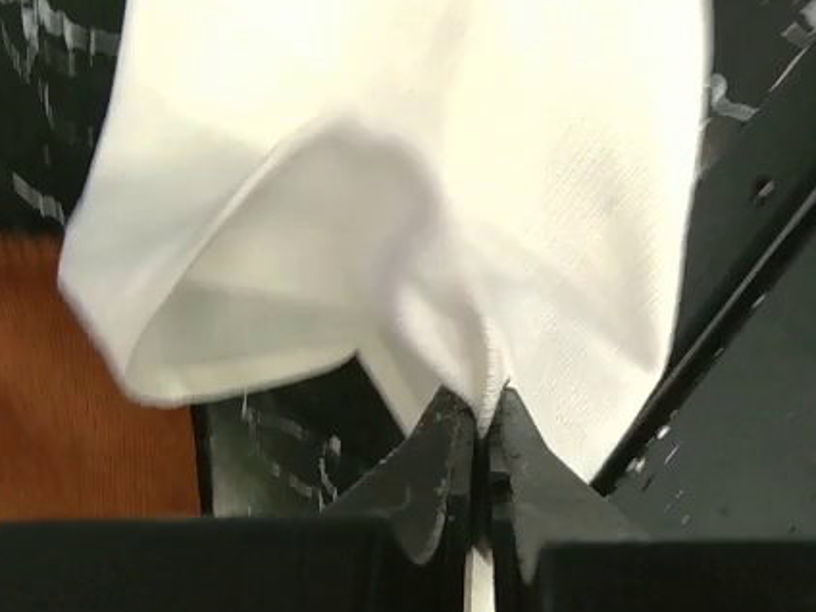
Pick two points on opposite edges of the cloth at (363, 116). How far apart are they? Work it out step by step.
Actual size: about 16.3 cm
Opposite edges: (116, 79), (695, 166)
Apparent size = sqrt((695 - 116)^2 + (166 - 79)^2) = 585 px
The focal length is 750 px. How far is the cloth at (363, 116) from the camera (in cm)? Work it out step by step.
Depth = focal length * actual size / apparent size = 750 * 16.3 / 585 = 20.9 cm
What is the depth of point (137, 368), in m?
0.194
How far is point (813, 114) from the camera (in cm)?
26.9
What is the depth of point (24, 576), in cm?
3.3
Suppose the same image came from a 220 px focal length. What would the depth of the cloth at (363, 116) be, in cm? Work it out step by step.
Depth = focal length * actual size / apparent size = 220 * 16.3 / 585 = 6.1 cm
